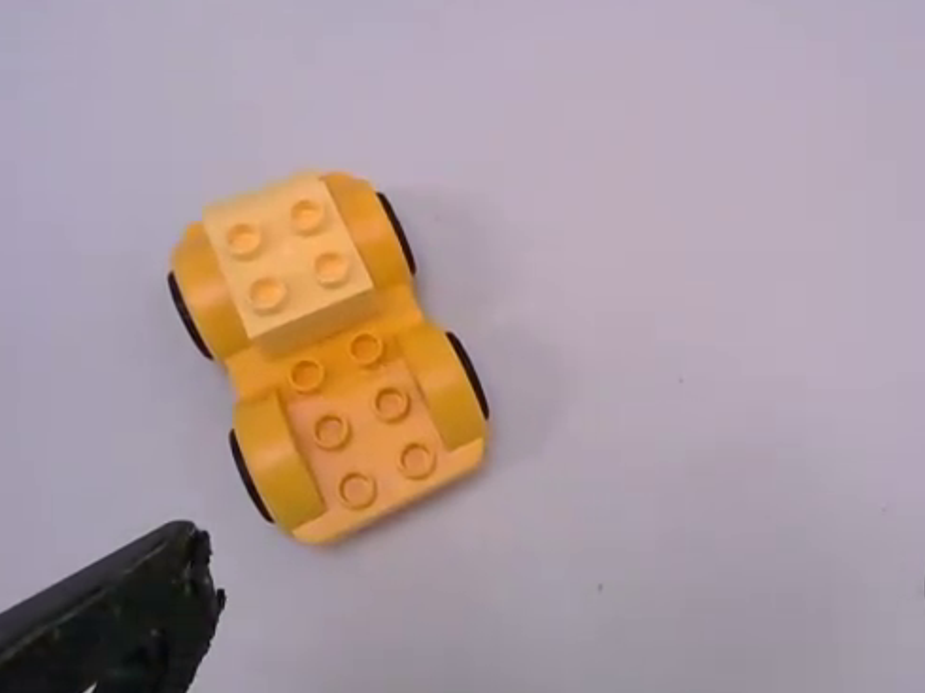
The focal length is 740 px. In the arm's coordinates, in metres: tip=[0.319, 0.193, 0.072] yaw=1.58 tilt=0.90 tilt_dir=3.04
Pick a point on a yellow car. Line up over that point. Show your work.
Yellow car: at (361, 412)
Spot straight below the gripper: (520, 599)
Offset right in the picture ≈ -0.043 m
Offset up in the picture ≈ 0.043 m
Picture right, in the arm's axes = (cos(yaw), sin(yaw)) = (cos(1.58), sin(1.58)) = (-0.009, 1.000)
Picture up, in the arm's axes = (-sin(yaw), cos(yaw)) = (-1.000, -0.009)
Move = offset right × picture right + offset up × picture up = -0.043 × (-0.009, 1.000) + 0.043 × (-1.000, -0.009) = (-0.043, -0.043) m
Target = tip + move = (0.319, 0.193) + (-0.043, -0.043) = (0.276, 0.150) m
Length of the move = √((-0.043)² + (-0.043)²) = 0.061 m
Lined up to begin with (within 0.02 m)? 0.061 ≥ 0.02, so no
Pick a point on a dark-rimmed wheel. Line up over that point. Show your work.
Dark-rimmed wheel: at (238, 461)
Spot straight below the gripper: (520, 599)
Offset right in the picture ≈ -0.069 m
Offset up in the picture ≈ 0.030 m
Picture right, in the arm's axes = (cos(yaw), sin(yaw)) = (cos(1.58), sin(1.58)) = (-0.009, 1.000)
Picture up, in the arm's axes = (-sin(yaw), cos(yaw)) = (-1.000, -0.009)
Move = offset right × picture right + offset up × picture up = -0.069 × (-0.009, 1.000) + 0.030 × (-1.000, -0.009) = (-0.029, -0.069) m
Target = tip + move = (0.319, 0.193) + (-0.029, -0.069) = (0.290, 0.124) m
Length of the move = √((-0.029)² + (-0.069)²) = 0.075 m
Lined up to begin with (within 0.02 m)? 0.075 ≥ 0.02, so no
